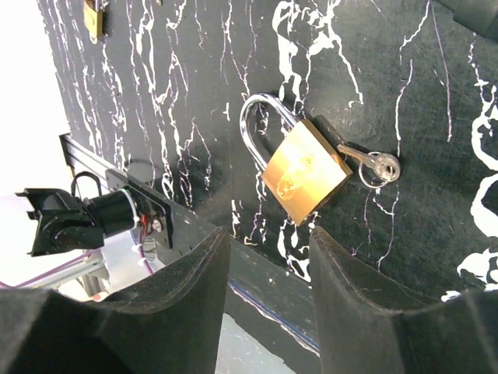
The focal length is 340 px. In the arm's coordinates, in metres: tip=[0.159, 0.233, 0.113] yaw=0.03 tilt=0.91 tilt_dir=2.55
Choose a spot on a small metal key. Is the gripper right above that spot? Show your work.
Small metal key: pixel (378, 161)
Going straight down, the gripper lands at: (374, 174)
Offset right in the picture ≈ 0.004 m
Offset up in the picture ≈ 0.011 m
Picture right, in the arm's axes = (cos(yaw), sin(yaw)) = (cos(0.03), sin(0.03)) = (1.000, 0.030)
Picture up, in the arm's axes = (-sin(yaw), cos(yaw)) = (-0.030, 1.000)
Move = offset right * picture right + offset up * picture up = 0.004 * (1.000, 0.030) + 0.011 * (-0.030, 1.000) = (0.004, 0.011) m
New position = tip + move = (0.159, 0.233) + (0.004, 0.011) = (0.163, 0.244) m
Distance to move = sqrt(0.004^2 + 0.011^2) = 0.012 m
Lined up (within 0.02 m)? 0.012 < 0.02, so yes
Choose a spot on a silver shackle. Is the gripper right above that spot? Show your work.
Silver shackle: pixel (264, 97)
Going straight down, the gripper lands at: (374, 174)
Offset right in the picture ≈ -0.091 m
Offset up in the picture ≈ 0.041 m
Picture right, in the arm's axes = (cos(yaw), sin(yaw)) = (cos(0.03), sin(0.03)) = (1.000, 0.030)
Picture up, in the arm's axes = (-sin(yaw), cos(yaw)) = (-0.030, 1.000)
Move = offset right * picture right + offset up * picture up = -0.091 * (1.000, 0.030) + 0.041 * (-0.030, 1.000) = (-0.092, 0.038) m
New position = tip + move = (0.159, 0.233) + (-0.092, 0.038) = (0.067, 0.271) m
Distance to move = sqrt((-0.092)^2 + 0.038^2) = 0.100 m
Lined up (within 0.02 m)? 0.100 >= 0.02, so no
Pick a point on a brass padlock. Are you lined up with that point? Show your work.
Brass padlock: pixel (305, 171)
Going straight down, the gripper lands at: (374, 174)
Offset right in the picture ≈ -0.042 m
Offset up in the picture ≈ -0.004 m
Picture right, in the arm's axes = (cos(yaw), sin(yaw)) = (cos(0.03), sin(0.03)) = (1.000, 0.030)
Picture up, in the arm's axes = (-sin(yaw), cos(yaw)) = (-0.030, 1.000)
Move = offset right * picture right + offset up * picture up = -0.042 * (1.000, 0.030) + (-0.004) * (-0.030, 1.000) = (-0.042, -0.005) m
New position = tip + move = (0.159, 0.233) + (-0.042, -0.005) = (0.117, 0.228) m
Distance to move = sqrt((-0.042)^2 + (-0.005)^2) = 0.042 m
Lined up (within 0.02 m)? 0.042 >= 0.02, so no
